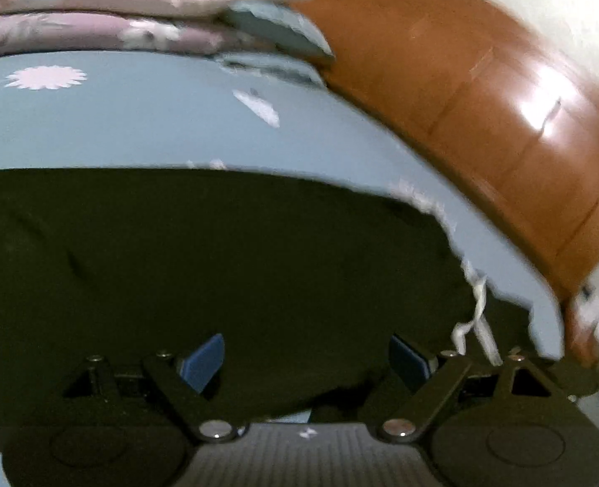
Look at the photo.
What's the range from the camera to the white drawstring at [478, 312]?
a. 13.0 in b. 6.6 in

a. 13.0 in

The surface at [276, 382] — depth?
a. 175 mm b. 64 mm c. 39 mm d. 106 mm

a. 175 mm

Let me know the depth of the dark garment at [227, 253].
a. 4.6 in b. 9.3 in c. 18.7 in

b. 9.3 in

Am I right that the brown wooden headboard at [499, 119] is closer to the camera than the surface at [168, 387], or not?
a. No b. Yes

a. No

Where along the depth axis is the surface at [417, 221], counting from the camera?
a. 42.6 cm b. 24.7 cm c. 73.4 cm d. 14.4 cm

a. 42.6 cm

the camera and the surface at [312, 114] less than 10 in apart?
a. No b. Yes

a. No

